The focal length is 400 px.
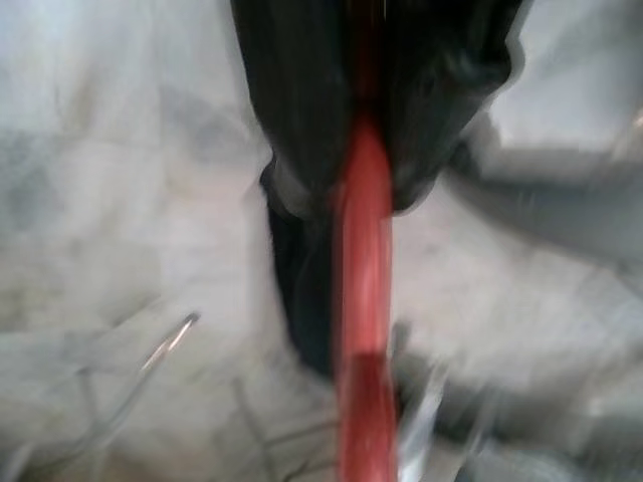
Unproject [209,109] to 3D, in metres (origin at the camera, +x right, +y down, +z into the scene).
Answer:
(-0.229, -0.281, 0.821)

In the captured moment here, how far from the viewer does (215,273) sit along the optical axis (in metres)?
1.036

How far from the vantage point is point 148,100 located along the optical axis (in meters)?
0.805

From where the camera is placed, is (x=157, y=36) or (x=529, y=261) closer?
(x=157, y=36)

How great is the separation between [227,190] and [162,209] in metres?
0.161

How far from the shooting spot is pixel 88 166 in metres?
0.865

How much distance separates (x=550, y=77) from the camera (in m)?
0.868

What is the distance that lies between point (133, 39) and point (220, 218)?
0.397 meters

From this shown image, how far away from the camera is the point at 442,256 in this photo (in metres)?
1.065

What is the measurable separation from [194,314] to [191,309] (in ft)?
0.065

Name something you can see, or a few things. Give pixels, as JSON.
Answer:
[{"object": "red bar", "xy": [364, 403]}]

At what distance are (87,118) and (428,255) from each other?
85.0cm

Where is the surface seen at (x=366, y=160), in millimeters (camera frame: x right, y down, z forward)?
(8, -15, 69)

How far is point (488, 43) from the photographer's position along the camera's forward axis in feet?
0.233

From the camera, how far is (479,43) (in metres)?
0.071

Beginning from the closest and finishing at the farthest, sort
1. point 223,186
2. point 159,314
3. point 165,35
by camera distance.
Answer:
point 165,35 < point 223,186 < point 159,314

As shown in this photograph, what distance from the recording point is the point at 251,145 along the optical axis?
86.5 centimetres
